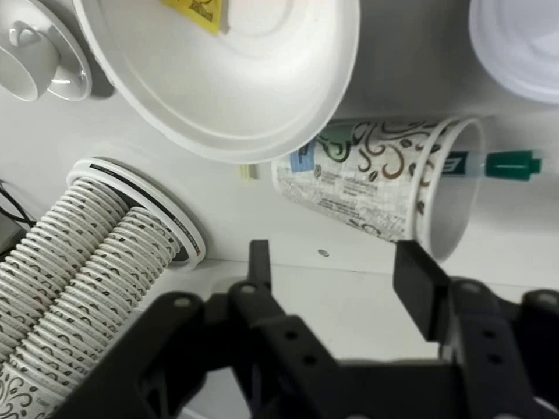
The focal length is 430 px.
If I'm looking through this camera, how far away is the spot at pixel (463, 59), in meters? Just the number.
0.246
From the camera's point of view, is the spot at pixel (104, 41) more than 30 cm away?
no
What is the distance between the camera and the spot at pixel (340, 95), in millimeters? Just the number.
189
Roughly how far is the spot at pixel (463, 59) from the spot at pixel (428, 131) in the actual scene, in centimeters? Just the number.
4.5
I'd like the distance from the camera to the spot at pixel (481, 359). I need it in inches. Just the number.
3.5
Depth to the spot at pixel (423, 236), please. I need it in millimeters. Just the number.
247
